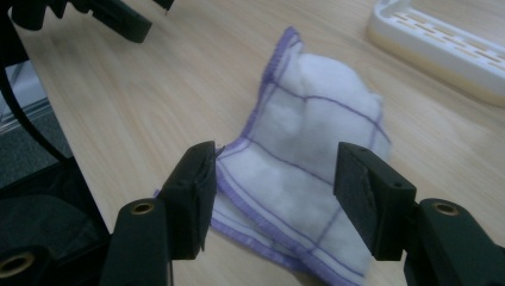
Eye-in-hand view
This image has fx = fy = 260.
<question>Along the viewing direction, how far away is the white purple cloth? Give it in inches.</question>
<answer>~6.2 inches</answer>
